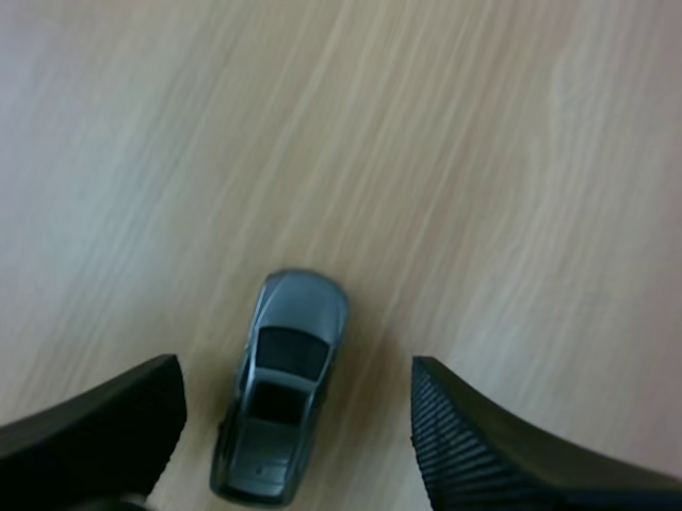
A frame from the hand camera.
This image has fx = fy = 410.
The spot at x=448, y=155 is 0.0 cm above the table.
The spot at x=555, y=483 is 7.9 cm above the table.
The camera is 13.1 cm above the table.
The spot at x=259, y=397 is 2.0 cm above the table.
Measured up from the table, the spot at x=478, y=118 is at 0.0 cm.
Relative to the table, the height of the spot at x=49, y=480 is 6.1 cm.
